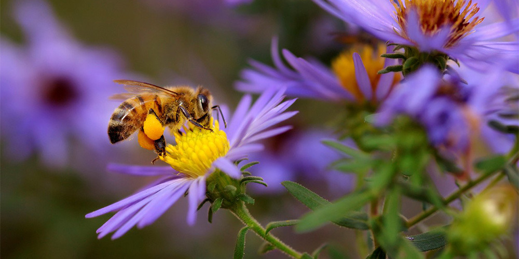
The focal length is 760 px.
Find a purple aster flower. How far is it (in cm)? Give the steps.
Location: (196, 162)
Edges: (98, 235), (295, 100)
Apparent span = √((295 - 98)² + (235 - 100)²) = 239 px
True span ≈ 2.7 cm
Depth = focal length · true span / apparent span = 760 · 2.7 / 239 = 8.6 cm
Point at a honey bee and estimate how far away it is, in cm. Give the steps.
Location: (161, 109)
Edges: (112, 115), (218, 105)
Apparent span = √((218 - 112)² + (115 - 105)²) = 106 px
True span ≈ 1.4 cm
Depth = focal length · true span / apparent span = 760 · 1.4 / 106 = 10.0 cm
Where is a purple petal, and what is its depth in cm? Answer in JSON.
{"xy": [140, 170], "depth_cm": 9.3}
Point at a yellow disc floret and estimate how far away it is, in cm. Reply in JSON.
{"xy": [196, 149], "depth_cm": 9.0}
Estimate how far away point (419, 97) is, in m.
0.064
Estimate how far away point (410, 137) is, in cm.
6.6
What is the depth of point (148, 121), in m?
0.101
